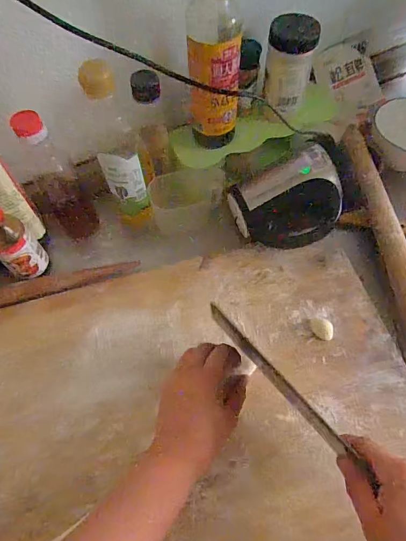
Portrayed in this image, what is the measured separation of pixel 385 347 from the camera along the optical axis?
0.448 metres

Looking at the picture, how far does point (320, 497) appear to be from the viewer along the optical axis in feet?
1.248

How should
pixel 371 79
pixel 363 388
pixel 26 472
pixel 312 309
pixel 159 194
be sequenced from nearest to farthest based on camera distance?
1. pixel 26 472
2. pixel 363 388
3. pixel 312 309
4. pixel 159 194
5. pixel 371 79

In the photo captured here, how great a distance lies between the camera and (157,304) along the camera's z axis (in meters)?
0.479

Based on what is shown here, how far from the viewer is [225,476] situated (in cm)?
38.6

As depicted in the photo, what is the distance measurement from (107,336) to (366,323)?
32.4 centimetres

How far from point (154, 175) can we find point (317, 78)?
33.6 cm

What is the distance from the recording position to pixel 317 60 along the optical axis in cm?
61.5

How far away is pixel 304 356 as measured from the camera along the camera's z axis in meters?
0.444

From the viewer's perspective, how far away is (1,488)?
381 millimetres

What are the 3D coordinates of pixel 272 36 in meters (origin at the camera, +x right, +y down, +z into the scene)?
(0.089, -0.302, 0.477)

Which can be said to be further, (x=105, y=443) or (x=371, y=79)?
(x=371, y=79)

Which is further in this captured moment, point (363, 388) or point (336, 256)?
point (336, 256)

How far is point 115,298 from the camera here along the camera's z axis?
0.482m

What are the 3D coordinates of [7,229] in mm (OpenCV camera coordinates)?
(-234, -49, 442)

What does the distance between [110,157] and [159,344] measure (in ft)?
0.792

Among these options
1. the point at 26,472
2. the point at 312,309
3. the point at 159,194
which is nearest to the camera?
the point at 26,472

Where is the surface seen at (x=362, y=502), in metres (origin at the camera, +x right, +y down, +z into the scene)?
(0.124, 0.180, 0.286)

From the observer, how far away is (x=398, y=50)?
2.435 feet

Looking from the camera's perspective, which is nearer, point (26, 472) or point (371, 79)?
point (26, 472)

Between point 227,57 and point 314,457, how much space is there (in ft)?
1.502

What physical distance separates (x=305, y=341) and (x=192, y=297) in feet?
0.496

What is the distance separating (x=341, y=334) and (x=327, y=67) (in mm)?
447
